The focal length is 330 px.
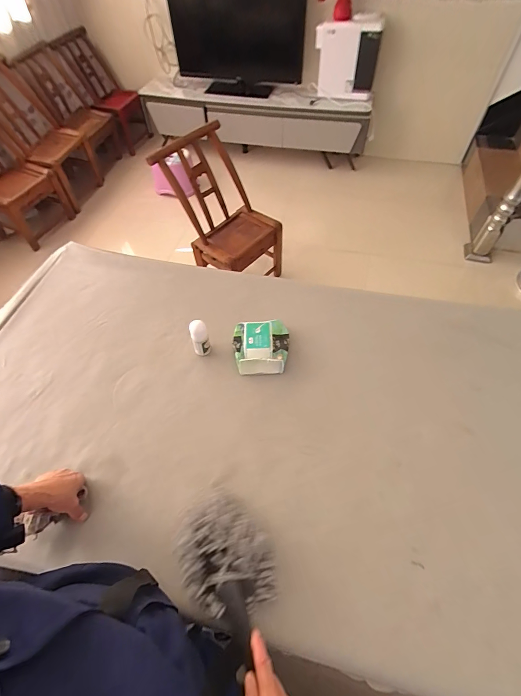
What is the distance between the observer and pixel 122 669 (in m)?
0.23

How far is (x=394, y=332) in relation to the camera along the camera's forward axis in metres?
0.83

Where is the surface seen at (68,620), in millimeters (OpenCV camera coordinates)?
(-137, 194, 233)

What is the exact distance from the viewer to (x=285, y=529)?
22.66 inches

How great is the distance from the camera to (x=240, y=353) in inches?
29.62

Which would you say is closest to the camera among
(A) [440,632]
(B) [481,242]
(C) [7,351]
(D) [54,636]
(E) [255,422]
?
(D) [54,636]

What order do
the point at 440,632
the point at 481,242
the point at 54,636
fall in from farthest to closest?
1. the point at 481,242
2. the point at 440,632
3. the point at 54,636

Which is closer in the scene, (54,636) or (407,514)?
(54,636)

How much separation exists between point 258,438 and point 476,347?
56.1cm

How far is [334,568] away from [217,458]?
0.899ft

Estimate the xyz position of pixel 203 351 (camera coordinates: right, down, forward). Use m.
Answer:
(-0.138, 0.008, 0.787)

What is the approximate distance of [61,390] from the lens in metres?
0.77

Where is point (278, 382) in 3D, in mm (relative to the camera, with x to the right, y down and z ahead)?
(42, 82, 764)

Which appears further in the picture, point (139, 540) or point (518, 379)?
point (518, 379)

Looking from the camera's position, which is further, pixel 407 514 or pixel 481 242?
pixel 481 242

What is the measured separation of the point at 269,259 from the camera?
2.01 metres

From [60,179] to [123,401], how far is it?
2.16m

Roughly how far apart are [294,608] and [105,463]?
43.4 centimetres

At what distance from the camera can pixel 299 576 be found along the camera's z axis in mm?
536

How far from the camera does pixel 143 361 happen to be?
2.592 ft

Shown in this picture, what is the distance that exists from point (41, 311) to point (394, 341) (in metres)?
0.97

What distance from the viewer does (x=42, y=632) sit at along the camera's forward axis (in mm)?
215

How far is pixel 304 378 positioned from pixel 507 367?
45.1cm
